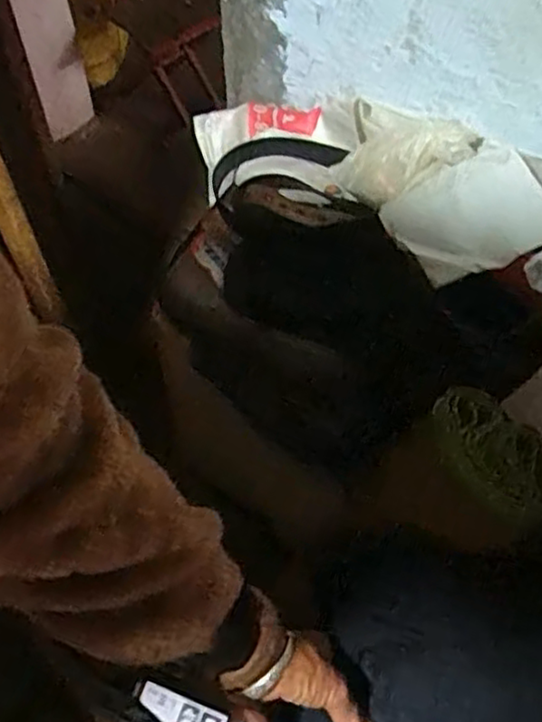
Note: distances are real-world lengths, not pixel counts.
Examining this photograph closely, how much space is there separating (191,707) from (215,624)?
0.181 ft

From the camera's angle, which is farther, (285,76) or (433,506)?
(285,76)

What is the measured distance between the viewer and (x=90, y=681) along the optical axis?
105.4 centimetres

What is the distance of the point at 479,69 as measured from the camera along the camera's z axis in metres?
0.645

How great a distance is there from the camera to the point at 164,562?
1.173 feet

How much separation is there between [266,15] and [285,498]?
54.7 centimetres

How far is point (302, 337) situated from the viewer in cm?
69.5

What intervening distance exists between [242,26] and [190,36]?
1.001 meters

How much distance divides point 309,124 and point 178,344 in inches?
11.75

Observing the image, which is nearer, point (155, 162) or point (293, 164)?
point (293, 164)

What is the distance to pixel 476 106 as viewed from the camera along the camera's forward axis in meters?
0.672

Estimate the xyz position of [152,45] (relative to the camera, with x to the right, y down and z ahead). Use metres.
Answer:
(-0.300, -0.803, 1.724)

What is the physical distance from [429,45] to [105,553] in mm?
570

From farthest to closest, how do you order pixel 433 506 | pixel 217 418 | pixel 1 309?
1. pixel 217 418
2. pixel 433 506
3. pixel 1 309

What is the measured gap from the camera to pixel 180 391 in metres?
0.788

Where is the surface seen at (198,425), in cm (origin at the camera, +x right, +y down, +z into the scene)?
(-8.3, 7.4, 79.7)

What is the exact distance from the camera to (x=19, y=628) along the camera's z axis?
3.480ft

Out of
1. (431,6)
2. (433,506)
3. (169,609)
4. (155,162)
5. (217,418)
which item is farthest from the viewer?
(155,162)

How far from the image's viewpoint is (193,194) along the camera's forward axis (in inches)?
74.93

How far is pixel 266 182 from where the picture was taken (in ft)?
2.499

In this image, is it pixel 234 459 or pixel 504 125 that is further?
pixel 234 459

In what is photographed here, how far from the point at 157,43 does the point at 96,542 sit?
1.660 meters

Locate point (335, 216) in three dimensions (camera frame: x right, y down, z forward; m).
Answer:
(0.068, -0.152, 0.706)
